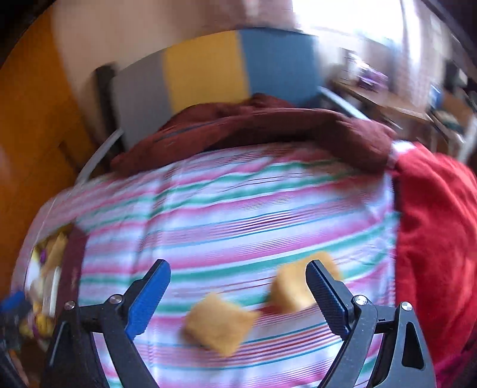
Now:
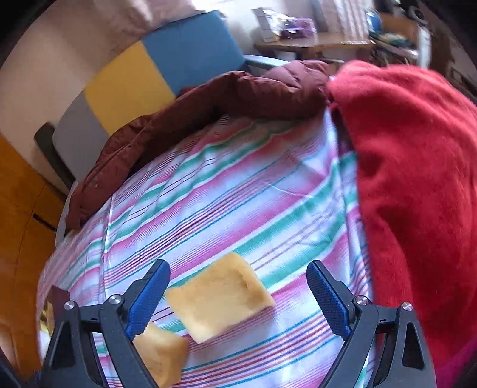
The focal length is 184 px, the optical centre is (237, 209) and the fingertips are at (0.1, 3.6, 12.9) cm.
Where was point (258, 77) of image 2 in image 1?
[353, 128]
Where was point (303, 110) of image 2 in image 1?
[371, 166]
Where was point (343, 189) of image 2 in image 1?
[390, 233]
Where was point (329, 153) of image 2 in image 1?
[385, 206]
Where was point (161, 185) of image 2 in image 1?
[244, 175]
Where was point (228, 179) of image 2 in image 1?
[312, 196]
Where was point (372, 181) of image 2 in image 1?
[407, 235]
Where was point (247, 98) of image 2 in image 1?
[338, 139]
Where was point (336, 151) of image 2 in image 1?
[390, 207]
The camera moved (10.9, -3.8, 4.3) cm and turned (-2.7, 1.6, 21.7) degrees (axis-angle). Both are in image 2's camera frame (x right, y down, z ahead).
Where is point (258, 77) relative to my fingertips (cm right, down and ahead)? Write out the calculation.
Same point in image 1: (353, 128)
Lens distortion: too large to triangulate
Depth by eye: about 22.8 cm
Right of the camera: about 3.3 cm
Down from the camera: about -20.1 cm
From the fingertips = (right, down, depth) - fingertips = (3.3, -20.1, 22.8) - (0.1, 3.6, 12.9) = (3.2, -23.7, 9.9) cm
Between the fingers? no
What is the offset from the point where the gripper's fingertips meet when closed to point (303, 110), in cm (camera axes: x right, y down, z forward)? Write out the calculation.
Same point in image 1: (371, 166)
Lens distortion: too large to triangulate
Depth by eye: about 24.2 cm
Right of the camera: about 10.2 cm
Down from the camera: about -15.3 cm
From the fingertips = (right, down, depth) - fingertips = (10.2, -15.3, 24.2) - (0.1, 3.6, 12.9) = (10.1, -18.9, 11.3) cm
Between the fingers? no
